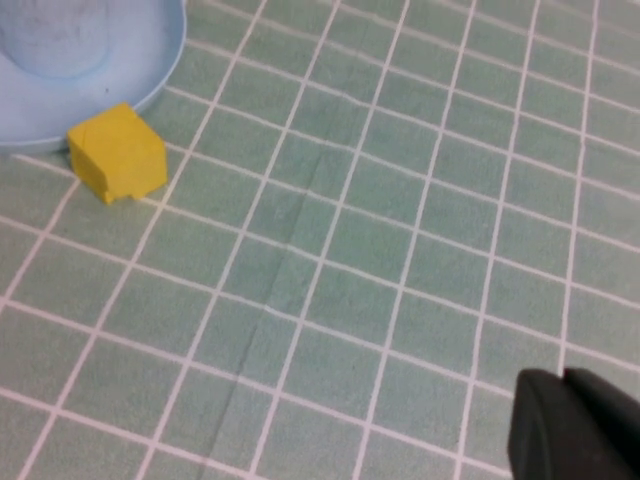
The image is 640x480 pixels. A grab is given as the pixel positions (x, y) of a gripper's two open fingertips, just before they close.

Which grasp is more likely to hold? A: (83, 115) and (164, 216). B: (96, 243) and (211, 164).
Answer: A

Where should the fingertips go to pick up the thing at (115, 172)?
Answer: [[69, 214], [164, 120]]

